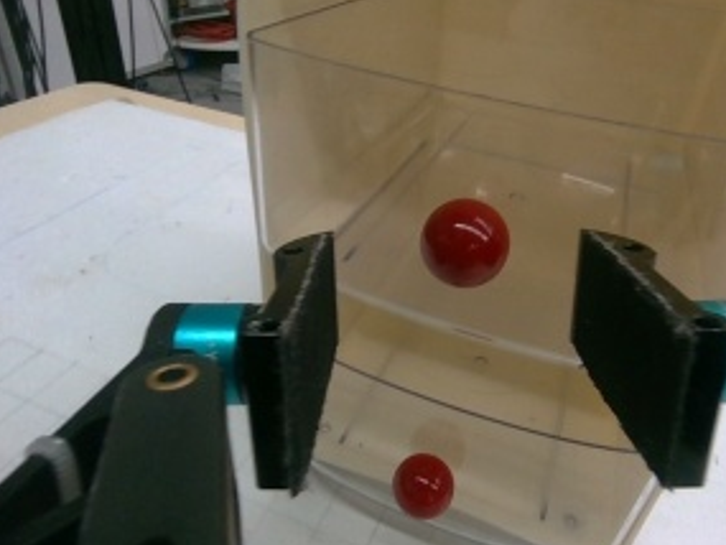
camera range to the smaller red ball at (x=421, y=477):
15 centimeters
